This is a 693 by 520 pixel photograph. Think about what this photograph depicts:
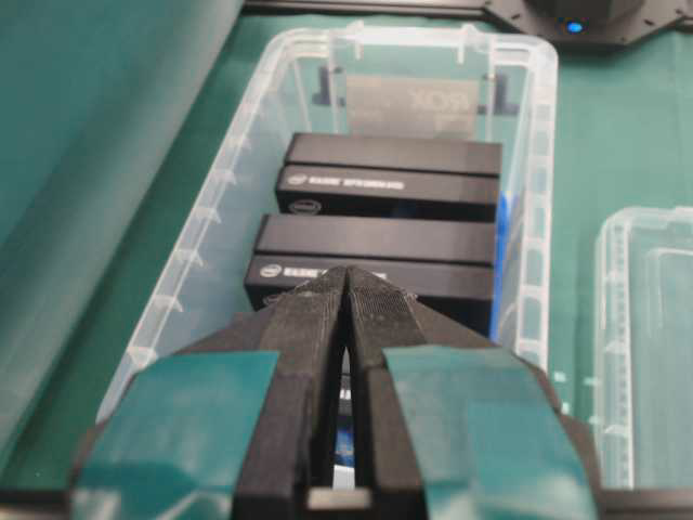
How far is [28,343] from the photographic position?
49.5 centimetres

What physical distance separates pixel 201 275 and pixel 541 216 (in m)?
0.19

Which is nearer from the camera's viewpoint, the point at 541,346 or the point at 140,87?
the point at 541,346

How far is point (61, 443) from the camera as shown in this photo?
0.48 metres

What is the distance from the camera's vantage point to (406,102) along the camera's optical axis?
0.50 meters

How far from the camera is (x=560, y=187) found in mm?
592

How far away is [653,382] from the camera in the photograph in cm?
46.8

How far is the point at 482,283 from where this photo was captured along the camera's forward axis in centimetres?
39.4

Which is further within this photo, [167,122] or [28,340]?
[167,122]

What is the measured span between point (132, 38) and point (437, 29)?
0.879ft

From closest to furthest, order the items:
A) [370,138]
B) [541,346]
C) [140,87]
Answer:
[541,346]
[370,138]
[140,87]

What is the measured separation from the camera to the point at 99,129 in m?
0.55

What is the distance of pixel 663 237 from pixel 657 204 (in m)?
0.04

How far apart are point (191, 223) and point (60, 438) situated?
21.4 centimetres

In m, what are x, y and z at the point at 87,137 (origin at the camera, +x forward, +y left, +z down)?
(0.539, 0.194, -0.093)

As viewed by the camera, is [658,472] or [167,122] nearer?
[658,472]

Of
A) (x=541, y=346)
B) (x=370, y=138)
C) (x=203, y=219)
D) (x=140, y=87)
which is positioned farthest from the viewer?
(x=140, y=87)

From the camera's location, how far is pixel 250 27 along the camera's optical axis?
80.6 centimetres

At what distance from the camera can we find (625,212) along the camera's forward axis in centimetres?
55.0

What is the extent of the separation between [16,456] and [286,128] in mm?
299

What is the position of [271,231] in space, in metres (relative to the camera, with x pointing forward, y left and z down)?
(0.435, 0.040, -0.015)

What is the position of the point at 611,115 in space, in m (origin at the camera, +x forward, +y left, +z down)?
(0.645, -0.260, -0.132)

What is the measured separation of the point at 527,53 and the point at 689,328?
0.747 ft
